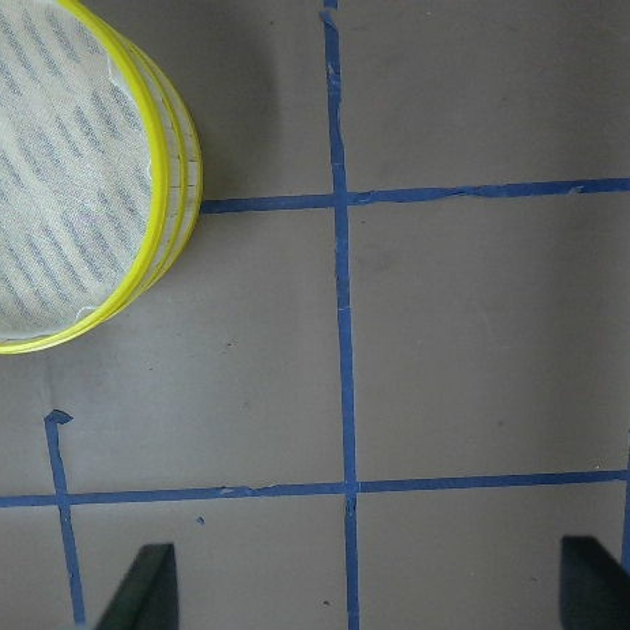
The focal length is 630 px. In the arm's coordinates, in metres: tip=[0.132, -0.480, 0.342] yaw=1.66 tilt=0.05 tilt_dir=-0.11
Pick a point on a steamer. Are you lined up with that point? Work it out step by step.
Steamer: pixel (170, 177)
Where the gripper would land: (337, 329)
Offset right in the picture ~ -0.097 m
Offset up in the picture ~ 0.111 m
Picture right, in the arm's axes = (cos(yaw), sin(yaw)) = (cos(1.66), sin(1.66)) = (-0.089, 0.996)
Picture up, in the arm's axes = (-sin(yaw), cos(yaw)) = (-0.996, -0.089)
Move = offset right * picture right + offset up * picture up = -0.097 * (-0.089, 0.996) + 0.111 * (-0.996, -0.089) = (-0.102, -0.106) m
Target = tip + move = (0.132, -0.480) + (-0.102, -0.106) = (0.030, -0.586) m
Distance to move = sqrt((-0.102)**2 + (-0.106)**2) = 0.147 m
Lined up (within 0.02 m)? 0.147 >= 0.02, so no
